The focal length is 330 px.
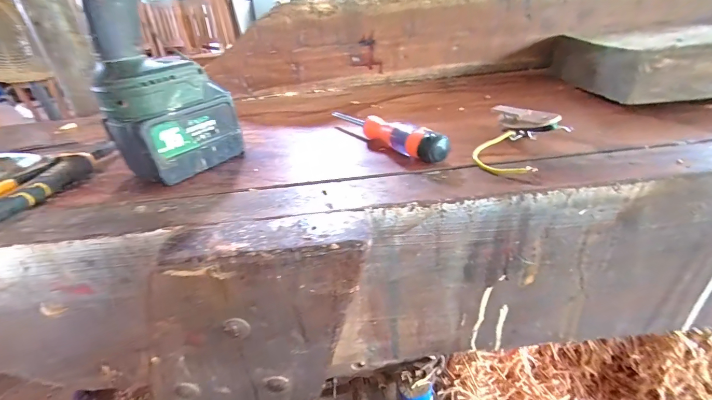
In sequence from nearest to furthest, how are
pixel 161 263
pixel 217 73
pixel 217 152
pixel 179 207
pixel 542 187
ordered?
pixel 161 263 < pixel 542 187 < pixel 179 207 < pixel 217 152 < pixel 217 73

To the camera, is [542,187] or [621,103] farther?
[621,103]

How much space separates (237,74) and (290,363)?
501mm

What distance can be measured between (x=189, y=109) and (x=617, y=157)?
399 mm

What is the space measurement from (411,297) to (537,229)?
0.419 ft

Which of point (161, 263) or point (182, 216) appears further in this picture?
point (182, 216)

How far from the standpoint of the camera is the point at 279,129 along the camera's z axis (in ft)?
1.49

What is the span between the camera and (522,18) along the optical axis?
57.5 cm

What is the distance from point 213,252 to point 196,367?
0.382 ft

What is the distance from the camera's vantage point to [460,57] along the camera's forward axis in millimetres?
605

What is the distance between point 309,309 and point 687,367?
2.154 feet

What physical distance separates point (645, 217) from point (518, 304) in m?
0.13

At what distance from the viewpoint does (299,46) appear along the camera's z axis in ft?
1.88

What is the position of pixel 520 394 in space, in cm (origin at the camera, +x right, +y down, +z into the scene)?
(27.3, 32.2, 54.8)

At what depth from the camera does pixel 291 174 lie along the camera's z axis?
0.33 metres

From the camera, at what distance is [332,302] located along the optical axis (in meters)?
0.25

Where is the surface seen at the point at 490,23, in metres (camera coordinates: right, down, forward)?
(0.237, -0.310, 0.582)

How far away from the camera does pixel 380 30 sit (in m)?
0.57

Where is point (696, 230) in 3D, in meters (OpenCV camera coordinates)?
(0.301, 0.027, 0.293)

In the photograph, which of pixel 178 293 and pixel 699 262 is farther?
pixel 699 262

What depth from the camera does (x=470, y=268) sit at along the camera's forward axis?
30.3cm

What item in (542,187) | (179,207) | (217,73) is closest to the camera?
(542,187)

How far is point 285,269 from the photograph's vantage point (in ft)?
0.77
